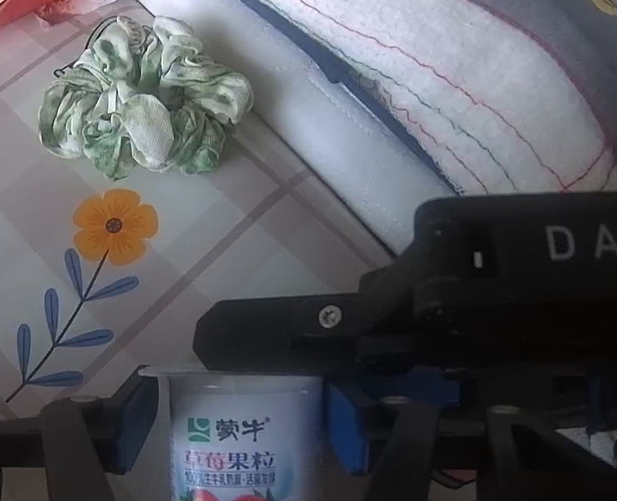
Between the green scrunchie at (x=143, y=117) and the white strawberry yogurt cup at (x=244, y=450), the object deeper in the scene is the green scrunchie.
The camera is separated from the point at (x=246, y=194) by 21.2 cm.
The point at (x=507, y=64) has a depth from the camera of 19.3 cm.
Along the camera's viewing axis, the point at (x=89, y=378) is 16.9 cm out.
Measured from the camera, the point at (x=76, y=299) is 17.9 cm away.
